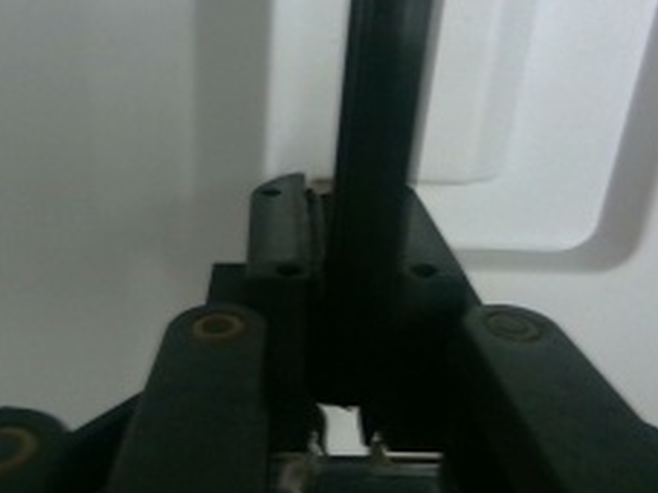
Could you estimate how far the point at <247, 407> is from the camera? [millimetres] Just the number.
63
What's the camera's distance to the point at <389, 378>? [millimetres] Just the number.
85
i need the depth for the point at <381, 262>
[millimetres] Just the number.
80
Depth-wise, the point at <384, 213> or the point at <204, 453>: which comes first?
point at <204, 453>
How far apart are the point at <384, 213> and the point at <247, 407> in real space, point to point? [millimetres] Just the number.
29
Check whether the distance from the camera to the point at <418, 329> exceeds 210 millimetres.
no
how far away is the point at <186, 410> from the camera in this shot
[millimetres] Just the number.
62
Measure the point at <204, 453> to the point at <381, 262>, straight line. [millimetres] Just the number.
33
